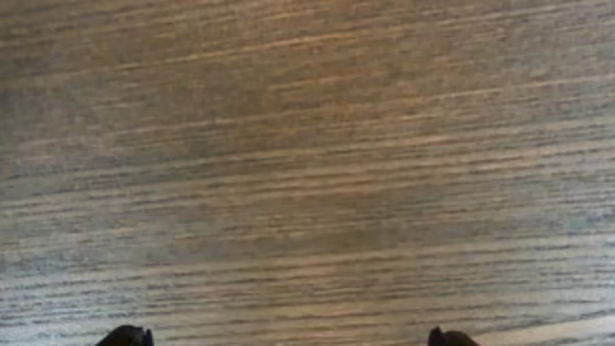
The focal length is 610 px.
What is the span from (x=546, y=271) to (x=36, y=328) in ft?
0.401

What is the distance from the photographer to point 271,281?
145 millimetres

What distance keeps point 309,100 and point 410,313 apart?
5.6 centimetres

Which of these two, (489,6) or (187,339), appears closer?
(489,6)

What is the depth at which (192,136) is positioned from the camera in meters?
0.137

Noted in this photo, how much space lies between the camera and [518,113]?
135mm

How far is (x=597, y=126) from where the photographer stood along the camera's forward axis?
13.6cm

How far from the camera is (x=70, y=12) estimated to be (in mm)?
130

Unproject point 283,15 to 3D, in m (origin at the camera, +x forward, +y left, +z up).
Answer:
(0.130, 0.005, 0.034)

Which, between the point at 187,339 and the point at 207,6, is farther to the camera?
the point at 187,339

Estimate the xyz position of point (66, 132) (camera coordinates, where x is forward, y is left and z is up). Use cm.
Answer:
(13.6, 5.5, 0.9)

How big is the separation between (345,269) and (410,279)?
16mm

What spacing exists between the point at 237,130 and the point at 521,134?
0.207ft

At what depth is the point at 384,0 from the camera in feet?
0.423

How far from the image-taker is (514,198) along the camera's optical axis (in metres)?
0.140

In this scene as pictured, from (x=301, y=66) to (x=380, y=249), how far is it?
0.151 ft

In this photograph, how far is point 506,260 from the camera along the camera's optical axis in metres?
0.144

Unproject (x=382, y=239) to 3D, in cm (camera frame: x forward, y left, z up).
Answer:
(14.3, -1.7, -1.5)

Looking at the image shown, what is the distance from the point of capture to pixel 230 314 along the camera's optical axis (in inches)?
5.81

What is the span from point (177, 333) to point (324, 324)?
0.035 m
